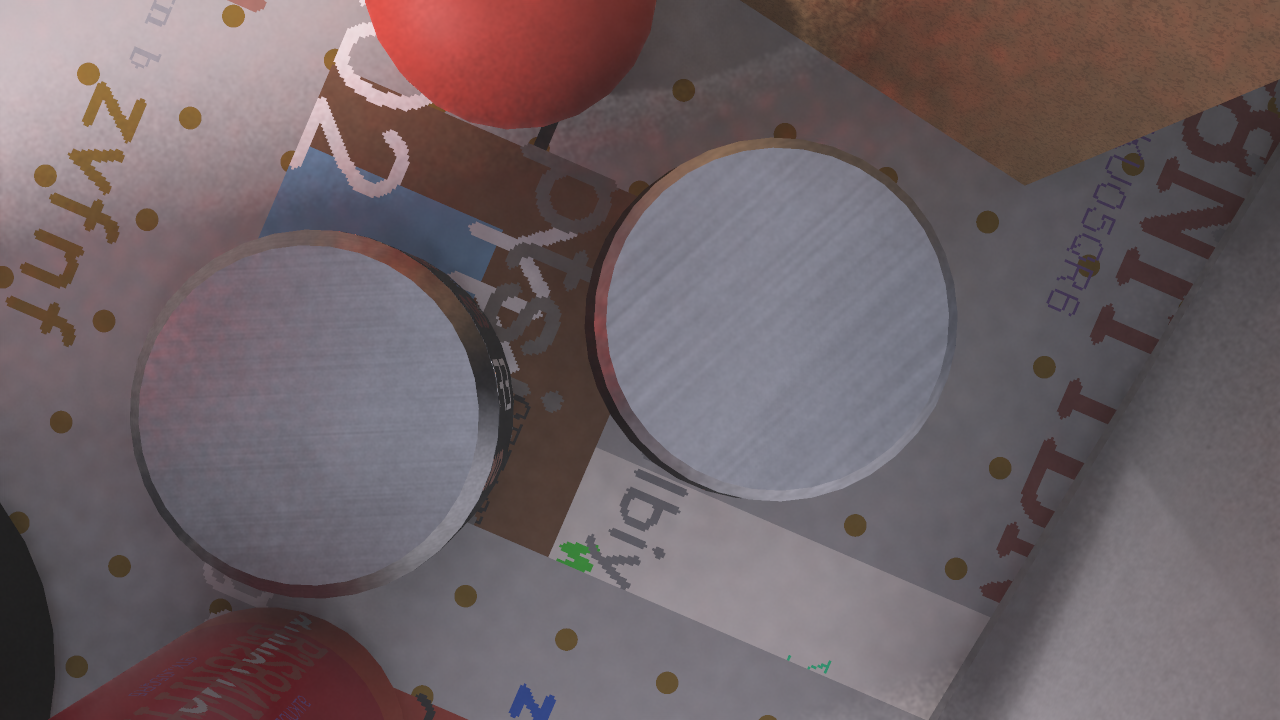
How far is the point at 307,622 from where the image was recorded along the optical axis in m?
0.249

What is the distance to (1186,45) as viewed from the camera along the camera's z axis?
0.162 metres

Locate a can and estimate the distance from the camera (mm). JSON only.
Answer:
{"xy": [320, 412], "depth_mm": 225}

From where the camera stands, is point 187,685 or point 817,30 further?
point 817,30

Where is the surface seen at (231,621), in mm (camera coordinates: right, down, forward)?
(-99, 64, 243)

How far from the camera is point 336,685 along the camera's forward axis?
0.751 feet

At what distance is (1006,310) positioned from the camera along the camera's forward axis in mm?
260

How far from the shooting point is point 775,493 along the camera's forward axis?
158 millimetres

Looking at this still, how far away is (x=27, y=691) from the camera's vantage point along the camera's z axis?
0.806ft

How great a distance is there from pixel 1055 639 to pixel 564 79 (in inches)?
6.17

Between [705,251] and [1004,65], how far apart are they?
92mm

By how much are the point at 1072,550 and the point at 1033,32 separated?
0.116m

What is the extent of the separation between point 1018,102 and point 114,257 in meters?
0.225

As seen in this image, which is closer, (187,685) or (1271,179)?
(187,685)

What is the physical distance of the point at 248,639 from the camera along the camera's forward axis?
22.9 cm

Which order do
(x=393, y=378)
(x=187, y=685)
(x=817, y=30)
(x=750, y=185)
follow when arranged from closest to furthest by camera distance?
(x=750, y=185)
(x=187, y=685)
(x=393, y=378)
(x=817, y=30)

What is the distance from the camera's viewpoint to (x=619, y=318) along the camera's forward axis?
0.157 m

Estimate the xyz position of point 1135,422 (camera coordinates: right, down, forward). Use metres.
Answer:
(0.119, 0.015, 0.239)
